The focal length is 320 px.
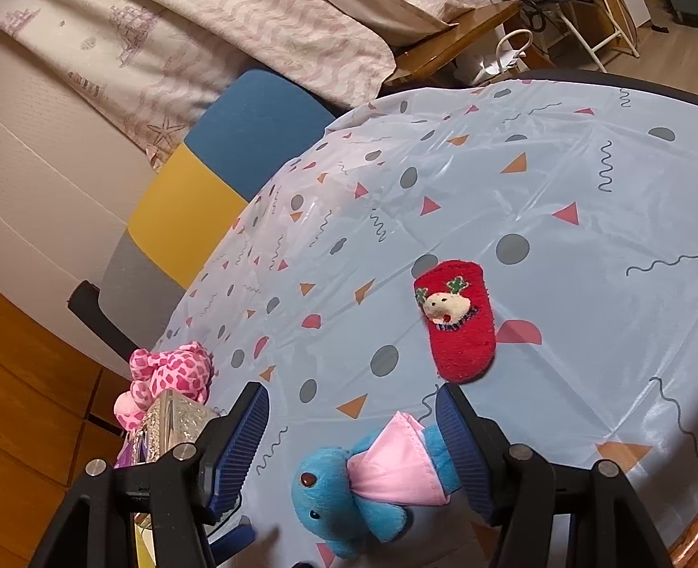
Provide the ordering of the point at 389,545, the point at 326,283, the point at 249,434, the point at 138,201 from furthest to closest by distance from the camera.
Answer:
the point at 138,201, the point at 326,283, the point at 389,545, the point at 249,434

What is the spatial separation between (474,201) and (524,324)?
15.8 centimetres

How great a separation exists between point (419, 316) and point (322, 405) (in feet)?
0.42

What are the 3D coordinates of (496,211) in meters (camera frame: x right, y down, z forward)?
(0.142, -0.072, 0.285)

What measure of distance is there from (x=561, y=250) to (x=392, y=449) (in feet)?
0.64

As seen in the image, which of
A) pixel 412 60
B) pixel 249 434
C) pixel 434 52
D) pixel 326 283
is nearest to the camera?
pixel 249 434

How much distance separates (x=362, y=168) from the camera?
18.67 inches

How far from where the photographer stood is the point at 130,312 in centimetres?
103.9

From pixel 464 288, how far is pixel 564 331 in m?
0.08

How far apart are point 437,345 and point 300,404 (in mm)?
172

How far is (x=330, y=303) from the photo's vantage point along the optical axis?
1.287 ft

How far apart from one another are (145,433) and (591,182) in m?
0.57

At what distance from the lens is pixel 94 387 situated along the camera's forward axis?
3.959 feet

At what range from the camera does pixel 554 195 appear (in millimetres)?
244

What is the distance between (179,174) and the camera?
899mm

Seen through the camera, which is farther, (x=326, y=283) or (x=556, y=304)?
(x=326, y=283)

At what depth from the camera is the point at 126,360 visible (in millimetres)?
1180

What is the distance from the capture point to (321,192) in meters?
0.53

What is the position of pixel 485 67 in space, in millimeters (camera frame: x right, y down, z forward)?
(384, -621, 711)

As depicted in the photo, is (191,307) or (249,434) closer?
(249,434)

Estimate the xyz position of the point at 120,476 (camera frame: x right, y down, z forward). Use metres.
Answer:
(-0.061, 0.050, 0.058)

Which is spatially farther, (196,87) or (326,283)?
(196,87)

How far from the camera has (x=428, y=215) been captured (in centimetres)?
35.5
